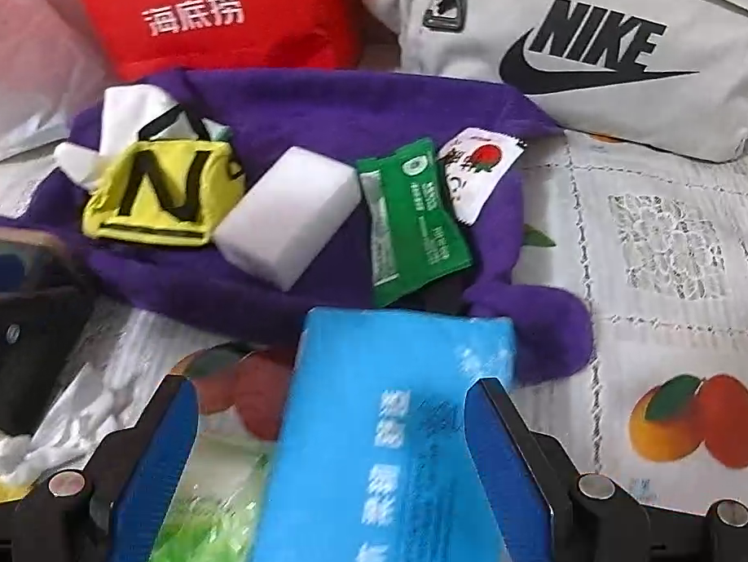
Which has less clearance from the photo's bottom edge, the white sponge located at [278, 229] or the blue tissue pack?
the blue tissue pack

Is the claim 'the blue tissue pack is nearer the camera than the white sponge' false?
no

Scanning this photo from bottom to top, which of the white sponge or the blue tissue pack do you reach last?
the white sponge

If a sensor reports each object's distance from the lens in meters, which reading would be higher, the blue tissue pack or the white sponge?
the white sponge

